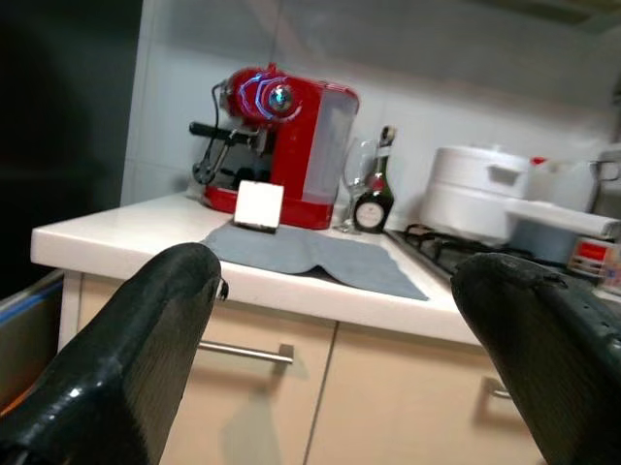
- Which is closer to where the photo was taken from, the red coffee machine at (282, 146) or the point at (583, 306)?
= point at (583, 306)
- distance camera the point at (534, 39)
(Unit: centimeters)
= 93.9
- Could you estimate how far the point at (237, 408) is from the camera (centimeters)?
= 48.3
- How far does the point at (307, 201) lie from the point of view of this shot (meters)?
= 0.774
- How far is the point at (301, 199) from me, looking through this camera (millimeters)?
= 772
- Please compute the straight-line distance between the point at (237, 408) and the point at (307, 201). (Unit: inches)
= 16.1
